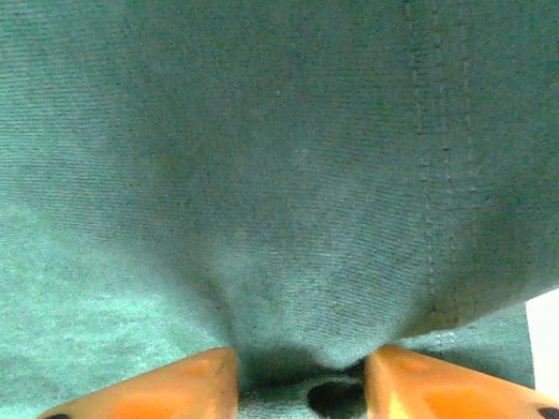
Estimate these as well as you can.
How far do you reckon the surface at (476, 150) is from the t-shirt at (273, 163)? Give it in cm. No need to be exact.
3 cm
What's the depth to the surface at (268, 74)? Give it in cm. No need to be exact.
7 cm
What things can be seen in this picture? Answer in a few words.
Green fabric, two orange gripper fingers, a white surface
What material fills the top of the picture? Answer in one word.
Fabric
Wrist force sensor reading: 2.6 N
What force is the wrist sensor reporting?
The wrist sensor is reporting a force of 2.6 N.
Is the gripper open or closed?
The gripper looks partly open, with a gap between its two fingertips.
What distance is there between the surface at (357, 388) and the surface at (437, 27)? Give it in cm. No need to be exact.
8 cm
